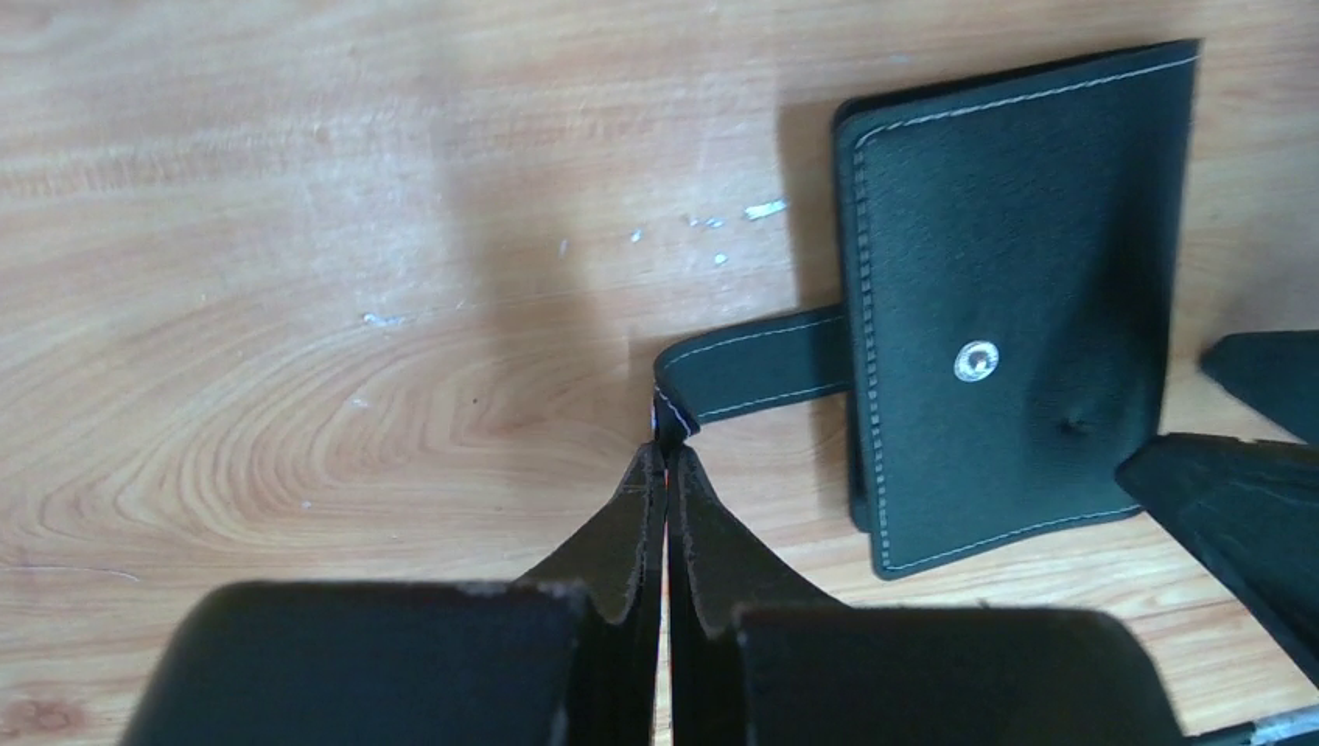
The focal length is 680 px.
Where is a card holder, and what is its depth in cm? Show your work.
Pixel: (991, 338)
Endpoints: (889, 577), (938, 86)
Size in the image = sqrt((938 - 889)**2 + (577 - 86)**2) = 493 px
Physical size ~ 11.3 cm
Distance from the camera = focal length * physical size / size in the image = 680 * 11.3 / 493 = 15.6 cm
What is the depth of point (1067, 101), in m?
0.129
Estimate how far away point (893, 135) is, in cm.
12.4
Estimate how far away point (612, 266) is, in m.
0.135
